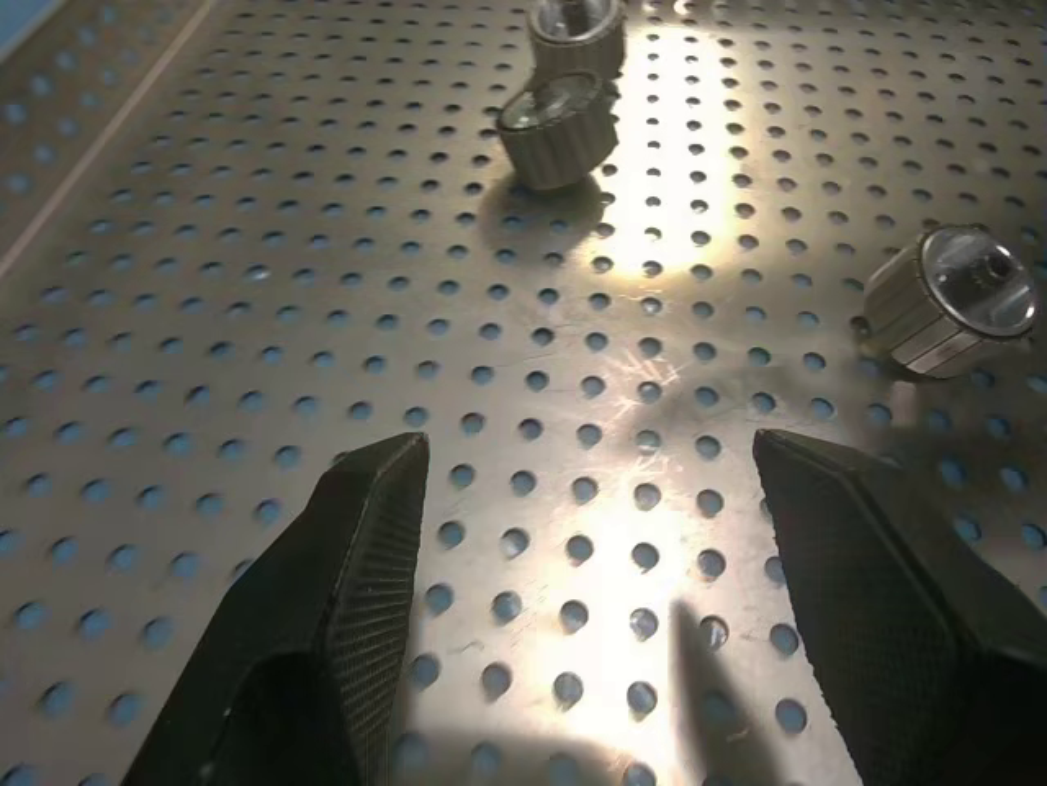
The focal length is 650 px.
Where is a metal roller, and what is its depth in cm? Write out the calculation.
Position in the image: (954, 302)
Edge pixels: (916, 241), (978, 360)
Apparent span = √((978 - 916)² + (360 - 241)²) = 134 px
True span ≈ 3.3 cm
Distance = focal length × true span / apparent span = 650 × 3.3 / 134 = 16.0 cm
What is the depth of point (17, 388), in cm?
16.3
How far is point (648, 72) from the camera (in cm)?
23.8
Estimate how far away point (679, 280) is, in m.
0.183
